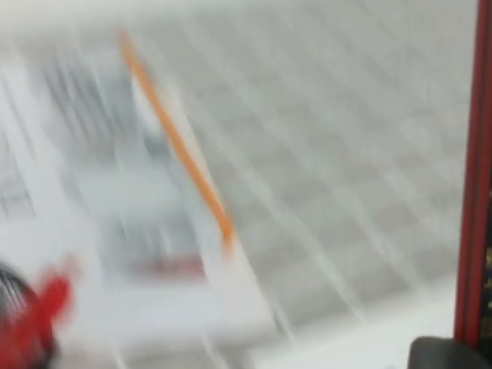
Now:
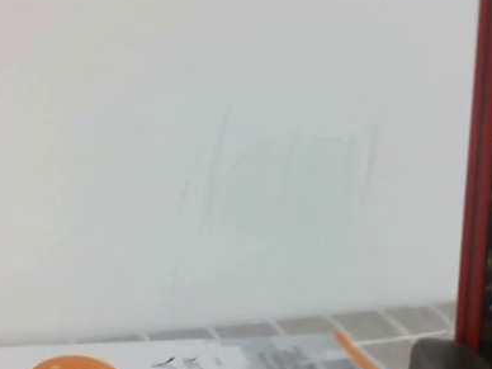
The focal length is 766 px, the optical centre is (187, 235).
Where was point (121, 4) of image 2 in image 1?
out of view
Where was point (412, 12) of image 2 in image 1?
out of view
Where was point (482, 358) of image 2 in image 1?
on the gripper
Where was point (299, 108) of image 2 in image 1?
out of view
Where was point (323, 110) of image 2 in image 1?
out of view
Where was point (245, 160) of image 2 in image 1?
out of view
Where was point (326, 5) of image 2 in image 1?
out of view
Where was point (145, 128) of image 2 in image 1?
out of view
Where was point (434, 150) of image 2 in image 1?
out of view
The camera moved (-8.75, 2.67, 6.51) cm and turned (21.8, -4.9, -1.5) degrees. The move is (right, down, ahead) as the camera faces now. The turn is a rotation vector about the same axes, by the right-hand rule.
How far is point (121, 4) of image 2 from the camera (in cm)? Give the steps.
Same point in image 1: out of view, so can't triangulate
Depth by eye: about 40.6 cm
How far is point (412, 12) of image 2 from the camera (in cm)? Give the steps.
Same point in image 1: out of view, so can't triangulate
Depth by eye: about 47.8 cm
